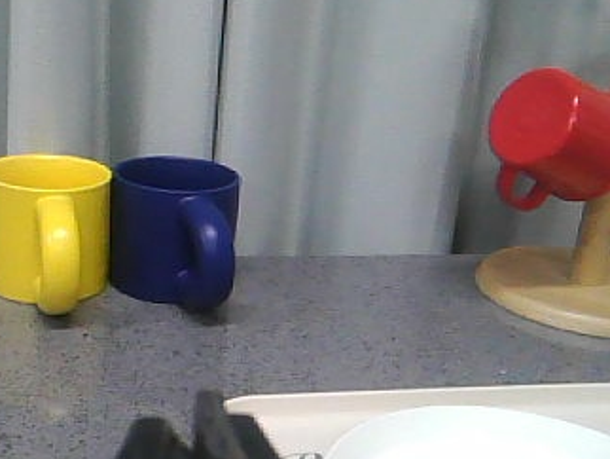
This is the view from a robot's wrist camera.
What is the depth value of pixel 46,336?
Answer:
~21.9 inches
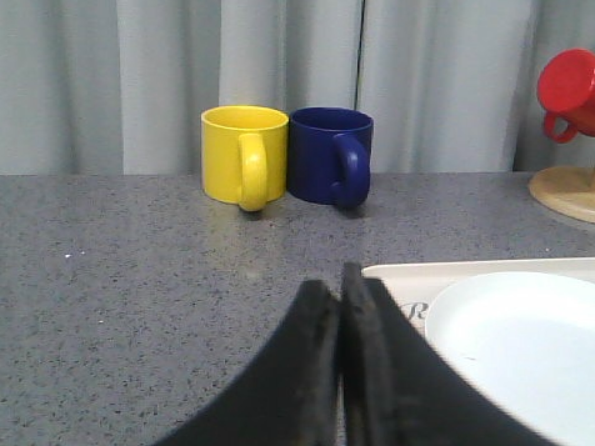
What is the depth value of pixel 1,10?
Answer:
~23.8 inches
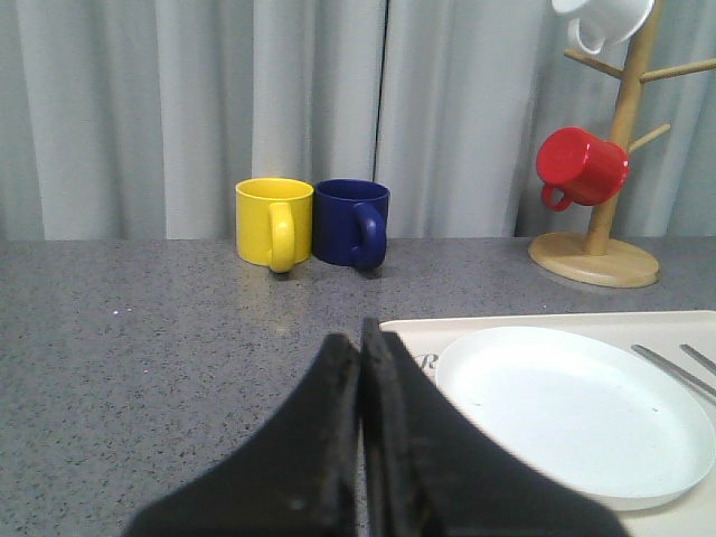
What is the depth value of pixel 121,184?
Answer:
~26.3 inches
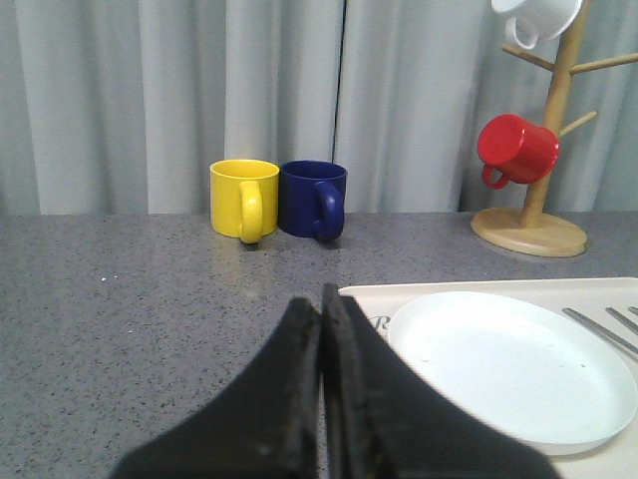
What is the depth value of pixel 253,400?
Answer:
~2.9 inches
